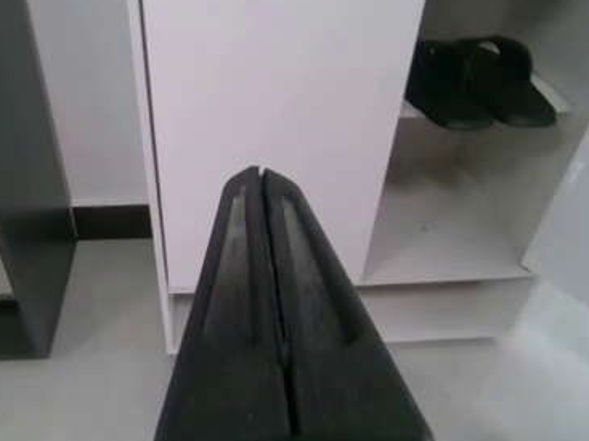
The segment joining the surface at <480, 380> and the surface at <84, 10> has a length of 746 mm.
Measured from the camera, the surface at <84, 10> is 668 mm away.
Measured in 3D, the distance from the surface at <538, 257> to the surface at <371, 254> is 207 mm.
